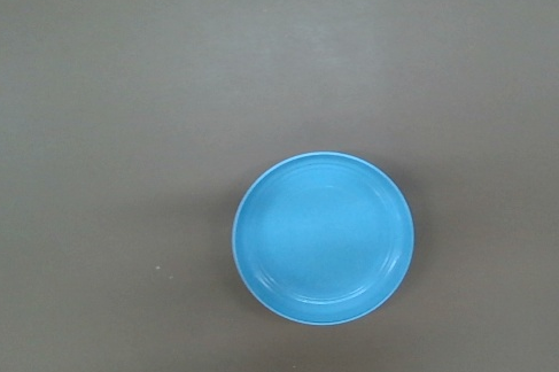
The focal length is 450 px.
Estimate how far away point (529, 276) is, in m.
0.533
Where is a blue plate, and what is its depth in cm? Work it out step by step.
Position in the image: (324, 232)
Edge pixels: (233, 238), (412, 238)
Apparent size = 412 - 233 = 179 px
Real size ≈ 19.6 cm
Depth = focal length · real size / apparent size = 450 · 19.6 / 179 = 49.3 cm
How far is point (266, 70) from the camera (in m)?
0.463
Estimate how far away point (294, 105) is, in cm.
47.4
